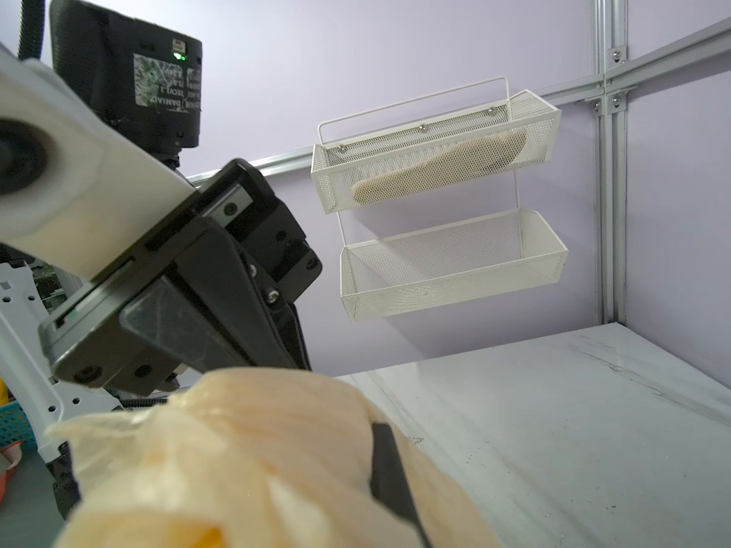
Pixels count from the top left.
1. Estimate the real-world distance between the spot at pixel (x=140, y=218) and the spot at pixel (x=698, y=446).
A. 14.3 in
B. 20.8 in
B
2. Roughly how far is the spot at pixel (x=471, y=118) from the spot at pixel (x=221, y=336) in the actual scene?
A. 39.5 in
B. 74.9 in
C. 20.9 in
C
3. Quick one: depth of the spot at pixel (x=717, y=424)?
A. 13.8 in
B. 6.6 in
A
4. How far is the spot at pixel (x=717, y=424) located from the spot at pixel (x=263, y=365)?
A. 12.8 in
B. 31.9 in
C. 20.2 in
C
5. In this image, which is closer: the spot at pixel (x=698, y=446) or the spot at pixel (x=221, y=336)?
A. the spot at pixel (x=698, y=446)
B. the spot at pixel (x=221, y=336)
B
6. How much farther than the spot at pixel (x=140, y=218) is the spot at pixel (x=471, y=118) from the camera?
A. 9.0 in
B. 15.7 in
B
